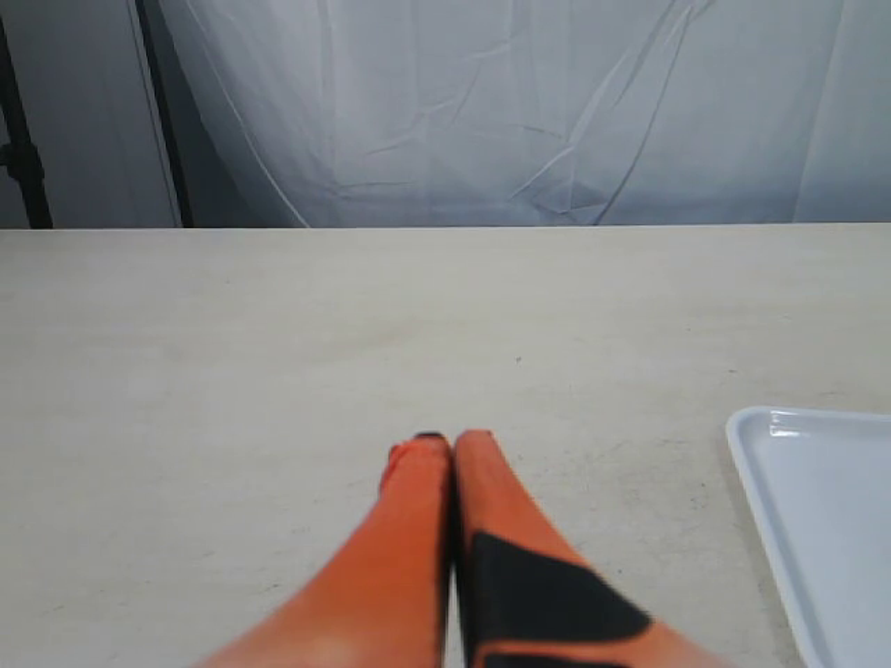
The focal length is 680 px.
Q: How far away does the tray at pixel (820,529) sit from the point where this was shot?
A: It's about 14.5 inches away.
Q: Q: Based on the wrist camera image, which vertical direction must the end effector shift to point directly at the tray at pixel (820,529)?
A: Move the hand down.
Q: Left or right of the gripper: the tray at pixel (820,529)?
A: Right, judging by the image.
